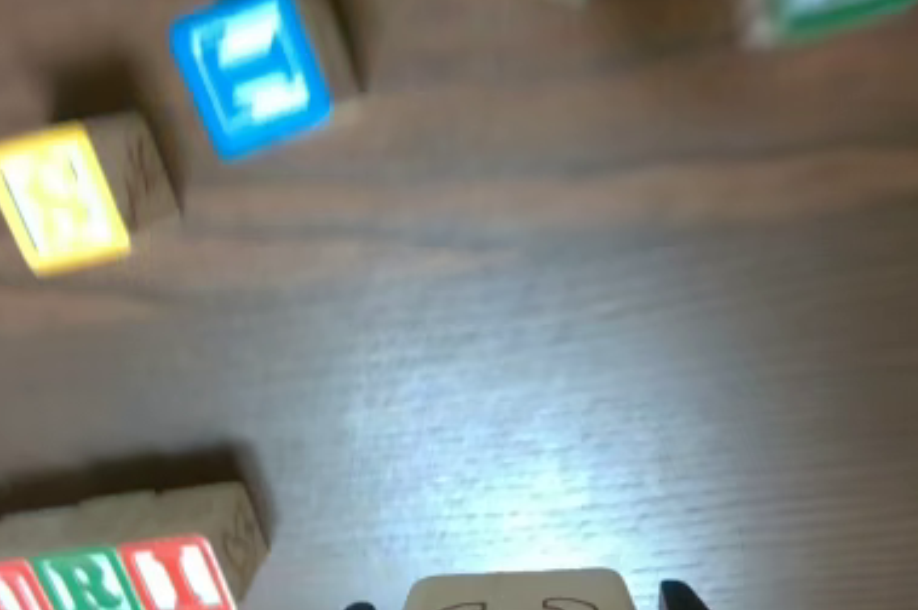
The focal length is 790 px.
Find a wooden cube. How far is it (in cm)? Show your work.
Location: (76, 175)
Opposite edges: (6, 215), (162, 170)
Apparent span = √((162 − 6)² + (215 − 170)²) = 162 px
Real span ≈ 3.9 cm
Depth = focal length × real span / apparent span = 790 × 3.9 / 162 = 19.0 cm
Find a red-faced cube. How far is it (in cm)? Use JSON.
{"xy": [1, 591], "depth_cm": 24.6}
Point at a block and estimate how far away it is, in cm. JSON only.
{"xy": [257, 47], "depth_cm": 17.5}
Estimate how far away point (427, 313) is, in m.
0.23
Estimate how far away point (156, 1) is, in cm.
20.1
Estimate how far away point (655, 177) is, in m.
0.21
